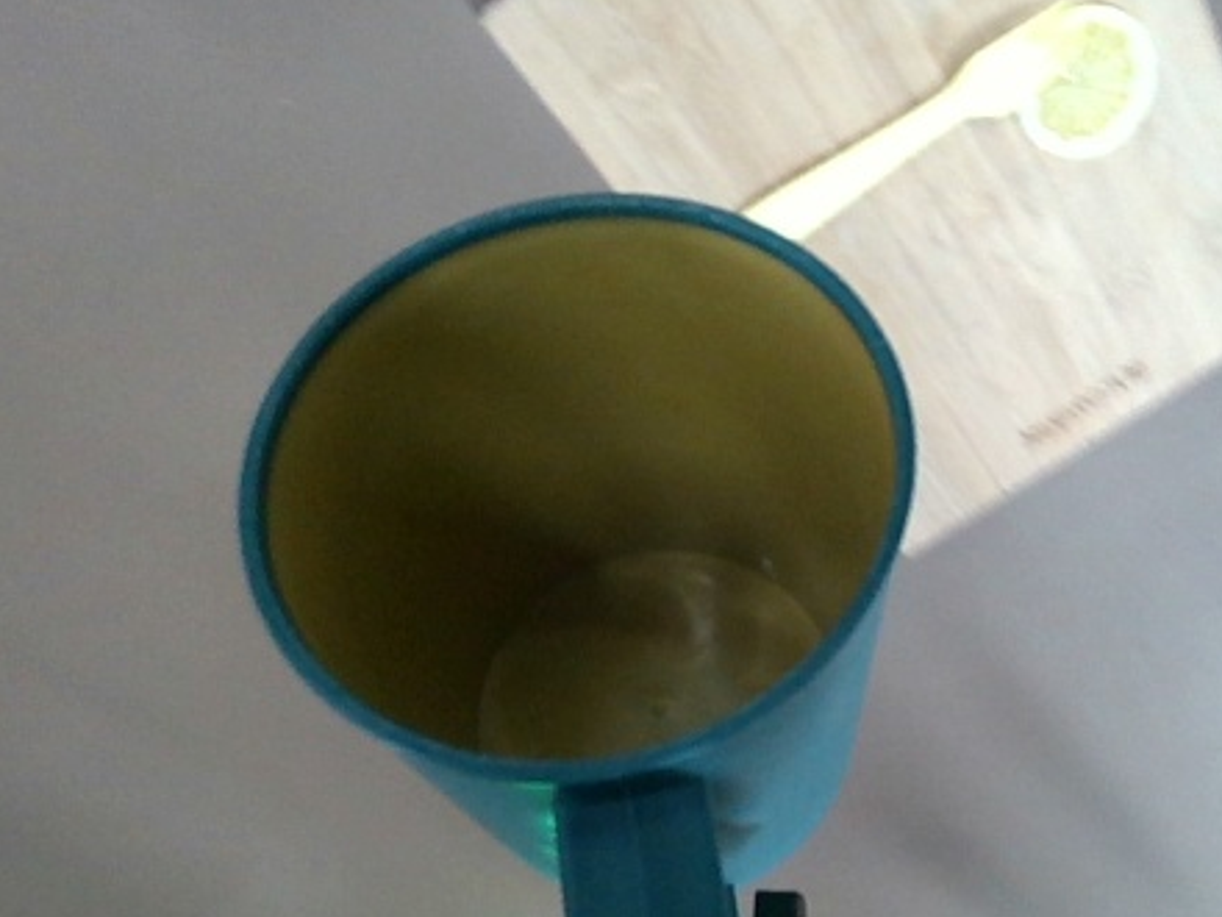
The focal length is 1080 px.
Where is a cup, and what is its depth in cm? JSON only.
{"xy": [587, 518], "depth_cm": 20.7}
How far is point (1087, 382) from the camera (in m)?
0.539
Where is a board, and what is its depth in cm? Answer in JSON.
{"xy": [970, 293], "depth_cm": 49.9}
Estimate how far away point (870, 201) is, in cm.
46.6
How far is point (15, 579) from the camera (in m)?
0.531
